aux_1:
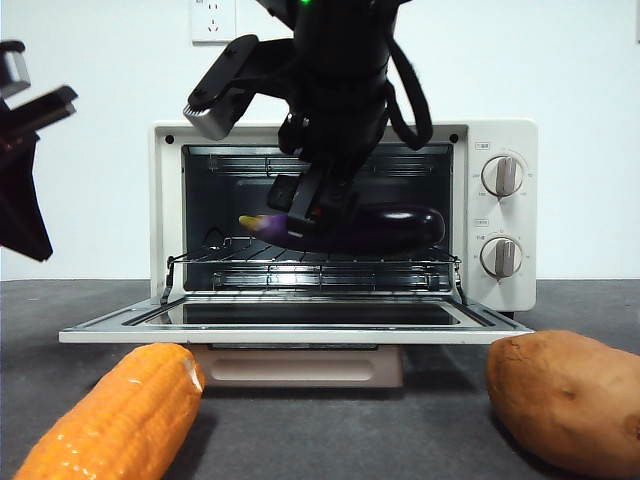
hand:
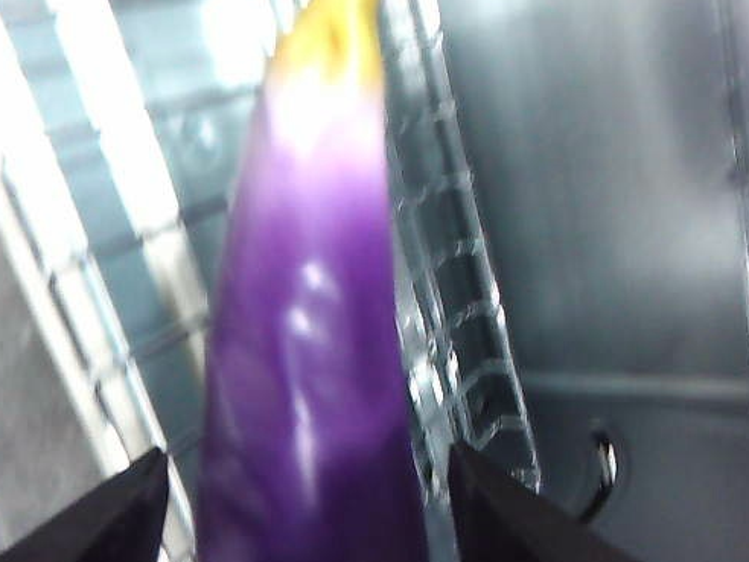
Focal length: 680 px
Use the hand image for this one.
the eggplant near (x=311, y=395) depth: 9.8 cm.
